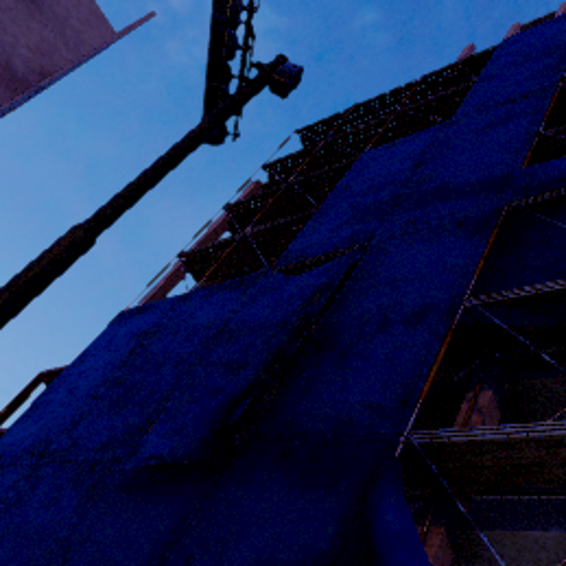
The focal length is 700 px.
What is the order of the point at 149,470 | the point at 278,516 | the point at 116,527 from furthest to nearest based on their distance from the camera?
the point at 149,470, the point at 116,527, the point at 278,516

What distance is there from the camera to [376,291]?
1740 centimetres

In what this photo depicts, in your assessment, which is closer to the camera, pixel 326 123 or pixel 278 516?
pixel 278 516

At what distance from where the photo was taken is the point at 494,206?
17850mm

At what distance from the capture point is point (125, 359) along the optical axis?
75.6 feet

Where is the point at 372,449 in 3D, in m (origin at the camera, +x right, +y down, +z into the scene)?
(1.63, 3.03, 12.28)

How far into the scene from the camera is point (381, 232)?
804 inches

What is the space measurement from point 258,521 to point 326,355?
4820mm

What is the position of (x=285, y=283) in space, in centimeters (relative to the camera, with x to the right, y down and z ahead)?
(12, 9, 2047)

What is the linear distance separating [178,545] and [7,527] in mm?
6726

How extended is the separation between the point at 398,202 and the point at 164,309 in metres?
9.17

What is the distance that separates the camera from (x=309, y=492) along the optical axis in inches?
481

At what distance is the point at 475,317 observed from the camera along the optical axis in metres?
14.6

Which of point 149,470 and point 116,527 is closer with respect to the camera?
point 116,527

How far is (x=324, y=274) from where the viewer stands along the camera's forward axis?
1972 cm

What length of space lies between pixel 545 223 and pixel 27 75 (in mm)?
28442

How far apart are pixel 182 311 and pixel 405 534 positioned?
15.6 meters

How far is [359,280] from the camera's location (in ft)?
60.7

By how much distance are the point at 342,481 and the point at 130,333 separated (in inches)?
577

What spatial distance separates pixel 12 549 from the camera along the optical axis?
1636 cm

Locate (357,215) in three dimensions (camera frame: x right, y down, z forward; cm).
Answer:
(245, -208, 2273)

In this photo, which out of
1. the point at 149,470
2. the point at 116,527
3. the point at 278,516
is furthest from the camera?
the point at 149,470
